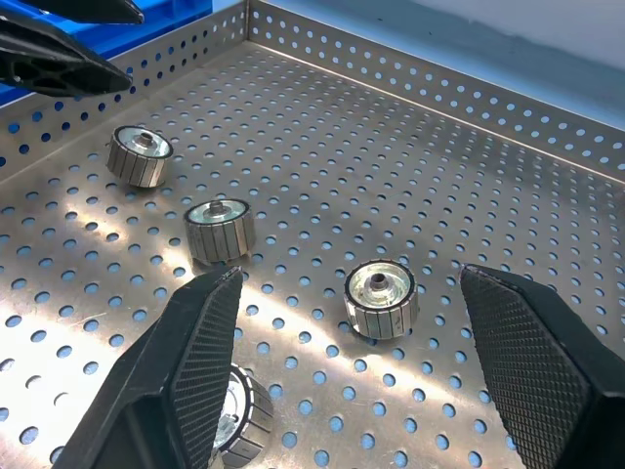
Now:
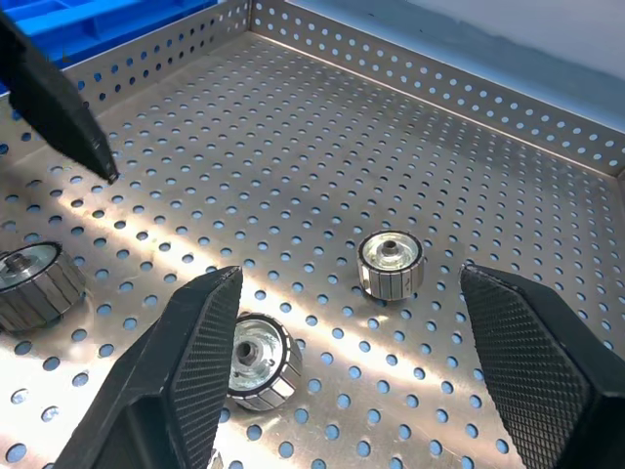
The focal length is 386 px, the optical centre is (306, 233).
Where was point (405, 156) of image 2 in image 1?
[407, 171]
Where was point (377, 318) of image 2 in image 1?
[365, 358]
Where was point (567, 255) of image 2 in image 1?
[586, 280]
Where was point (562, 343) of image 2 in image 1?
on the gripper
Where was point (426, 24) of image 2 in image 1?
[435, 27]
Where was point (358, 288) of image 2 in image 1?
[346, 324]
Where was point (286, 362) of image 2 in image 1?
[248, 420]
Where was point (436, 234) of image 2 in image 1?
[436, 260]
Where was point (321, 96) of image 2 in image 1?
[319, 107]
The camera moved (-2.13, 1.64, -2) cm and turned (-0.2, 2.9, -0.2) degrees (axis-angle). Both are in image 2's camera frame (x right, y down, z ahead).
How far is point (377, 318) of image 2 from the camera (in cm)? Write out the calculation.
Match in image 1: (365, 358)
Lens distortion: small
With the camera's turn undone = (365, 358) rotated by (0.2, -2.9, 0.2) degrees = (345, 356)
Parallax in y = 356 - 318 = 38 px
Pixels from centre = 356 - 233 = 123 px
Depth = (focal length * move down - pixels from centre * move ahead) / parallax = (386 * 1.64 - 123 * (-2)) / 38 = (633.04 - (-246)) / 38 = 879.04 / 38 = 23.1 cm
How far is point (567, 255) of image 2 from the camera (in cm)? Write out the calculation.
Match in image 1: (586, 280)
Lens distortion: small
With the camera's turn undone = (586, 280) rotated by (0.2, -2.9, 0.2) degrees = (557, 278)
Parallax in y = 278 - 255 = 23 px
Pixels from centre = 278 - 233 = 45 px
Depth = (focal length * move down - pixels from centre * move ahead) / parallax = (386 * 1.64 - 45 * (-2)) / 23 = (633.04 - (-90)) / 23 = 723.04 / 23 = 31.4 cm
